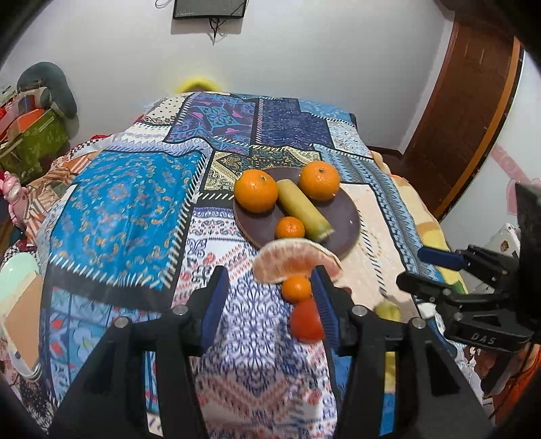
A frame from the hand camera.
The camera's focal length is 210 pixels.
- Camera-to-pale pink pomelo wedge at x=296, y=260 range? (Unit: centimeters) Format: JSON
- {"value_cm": 22.3}
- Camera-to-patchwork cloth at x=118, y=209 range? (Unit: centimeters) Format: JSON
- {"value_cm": 22.6}
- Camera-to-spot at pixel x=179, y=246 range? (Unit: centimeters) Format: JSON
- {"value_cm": 23.7}
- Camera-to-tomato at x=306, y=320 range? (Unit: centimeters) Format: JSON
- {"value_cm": 17.5}
